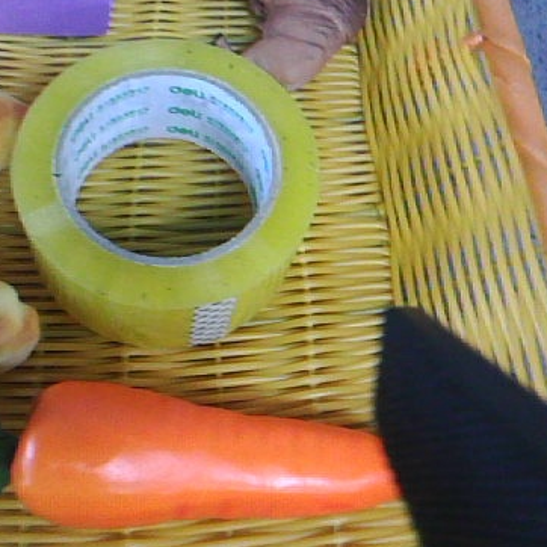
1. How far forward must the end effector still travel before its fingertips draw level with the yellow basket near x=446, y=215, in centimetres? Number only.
16.9
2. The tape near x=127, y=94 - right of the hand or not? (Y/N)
N.
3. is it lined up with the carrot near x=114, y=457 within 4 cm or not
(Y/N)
N.
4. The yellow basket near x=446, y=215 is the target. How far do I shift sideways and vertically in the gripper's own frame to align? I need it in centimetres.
10.0 to the right, 4.5 down
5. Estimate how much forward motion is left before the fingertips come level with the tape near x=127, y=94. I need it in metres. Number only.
0.188
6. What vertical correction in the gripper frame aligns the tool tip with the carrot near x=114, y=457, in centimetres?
9.1 down
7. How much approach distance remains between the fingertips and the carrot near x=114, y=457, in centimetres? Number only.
8.7
